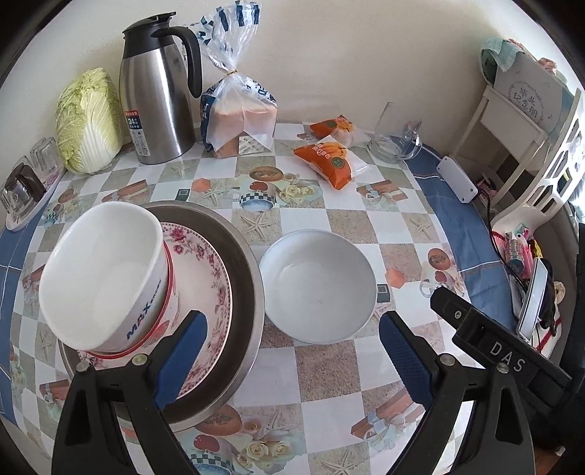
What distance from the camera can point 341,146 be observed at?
0.334 m

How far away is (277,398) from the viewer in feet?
0.611

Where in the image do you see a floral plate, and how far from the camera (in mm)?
(208,277), 201 mm

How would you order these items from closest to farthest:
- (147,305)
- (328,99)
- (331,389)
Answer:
(147,305)
(331,389)
(328,99)

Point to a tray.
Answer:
[27,216]

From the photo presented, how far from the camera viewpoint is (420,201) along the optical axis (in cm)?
36.1

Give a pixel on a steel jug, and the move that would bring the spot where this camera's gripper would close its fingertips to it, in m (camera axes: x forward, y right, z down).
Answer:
(157, 91), offset (0.102, -0.205, -0.280)

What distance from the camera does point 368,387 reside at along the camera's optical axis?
0.655 ft

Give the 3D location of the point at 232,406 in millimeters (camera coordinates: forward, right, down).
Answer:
(175, -58, 152)

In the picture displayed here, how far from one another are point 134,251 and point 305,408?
0.712ft

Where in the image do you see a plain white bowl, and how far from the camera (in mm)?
[318,285], 238 mm

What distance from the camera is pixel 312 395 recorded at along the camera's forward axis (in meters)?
0.192

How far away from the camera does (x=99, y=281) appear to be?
0.149 metres

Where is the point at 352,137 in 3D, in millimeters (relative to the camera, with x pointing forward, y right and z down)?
(389, 120, -222)

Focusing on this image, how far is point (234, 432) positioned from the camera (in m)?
0.161

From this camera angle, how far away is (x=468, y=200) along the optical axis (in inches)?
15.09

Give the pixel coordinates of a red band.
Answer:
(172, 296)

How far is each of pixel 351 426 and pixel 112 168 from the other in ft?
1.851

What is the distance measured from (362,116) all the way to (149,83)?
456 millimetres

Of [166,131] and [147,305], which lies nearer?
[147,305]

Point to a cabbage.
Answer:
(88, 120)

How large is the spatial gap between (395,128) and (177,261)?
46.0 cm
